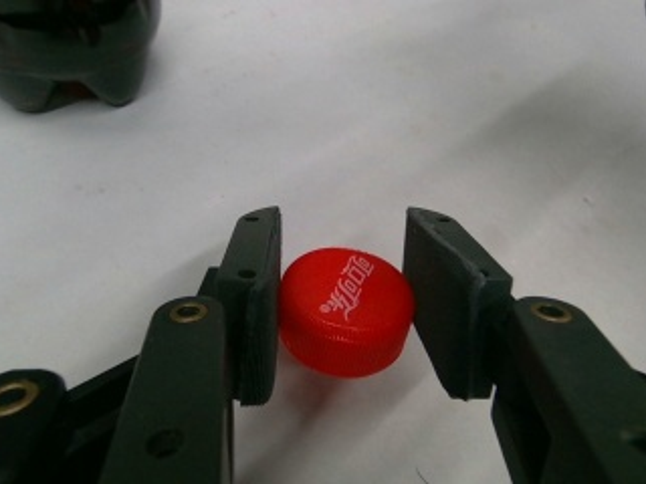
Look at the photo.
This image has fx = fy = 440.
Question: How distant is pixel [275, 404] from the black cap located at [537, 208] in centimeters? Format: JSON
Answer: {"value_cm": null}

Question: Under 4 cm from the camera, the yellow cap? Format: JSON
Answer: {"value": null}

